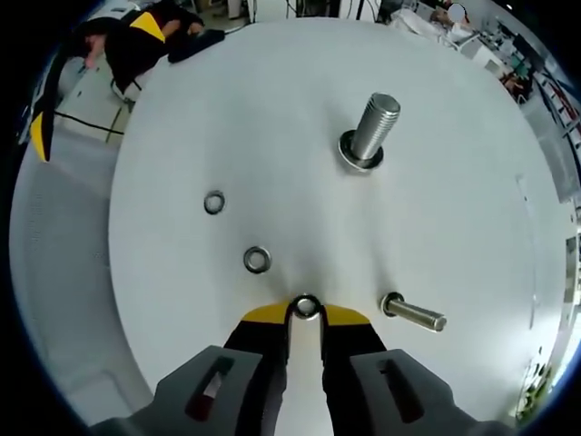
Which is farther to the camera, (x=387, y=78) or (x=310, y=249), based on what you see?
(x=387, y=78)

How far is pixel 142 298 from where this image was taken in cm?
12.1

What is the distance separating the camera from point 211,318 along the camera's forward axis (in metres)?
0.12

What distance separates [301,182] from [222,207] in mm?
63

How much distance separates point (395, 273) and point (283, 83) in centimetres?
21.2

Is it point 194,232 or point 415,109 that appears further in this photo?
point 415,109

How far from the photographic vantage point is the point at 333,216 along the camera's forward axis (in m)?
0.14

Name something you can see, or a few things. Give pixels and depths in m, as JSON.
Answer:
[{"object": "large bolt", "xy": [371, 127], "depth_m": 0.096}, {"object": "washer", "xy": [308, 306], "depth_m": 0.122}]

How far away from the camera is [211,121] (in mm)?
158

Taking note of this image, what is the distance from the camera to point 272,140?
15.1 centimetres

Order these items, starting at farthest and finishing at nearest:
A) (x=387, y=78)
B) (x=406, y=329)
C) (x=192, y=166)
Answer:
(x=387, y=78) → (x=192, y=166) → (x=406, y=329)

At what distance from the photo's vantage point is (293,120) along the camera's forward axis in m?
0.16

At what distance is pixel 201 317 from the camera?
0.394 ft

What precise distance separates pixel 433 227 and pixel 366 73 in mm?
197

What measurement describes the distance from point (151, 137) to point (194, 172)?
96 millimetres

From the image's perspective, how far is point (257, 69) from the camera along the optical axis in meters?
0.18

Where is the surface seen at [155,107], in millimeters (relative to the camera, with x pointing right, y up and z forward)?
(-189, 151, 169)

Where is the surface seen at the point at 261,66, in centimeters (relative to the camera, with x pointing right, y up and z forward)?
(-4.5, 19.1, 17.8)
